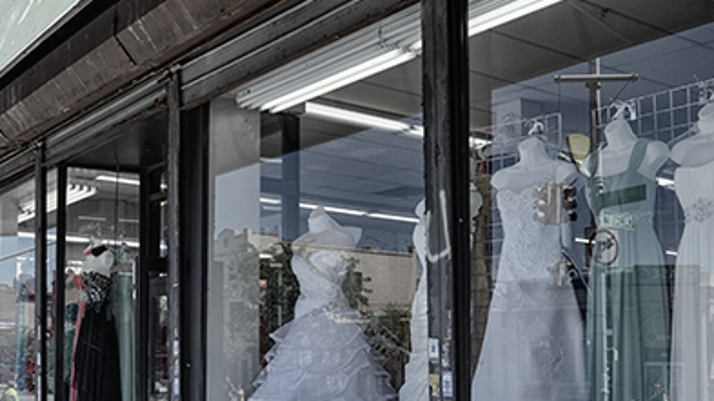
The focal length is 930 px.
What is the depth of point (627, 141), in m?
3.920
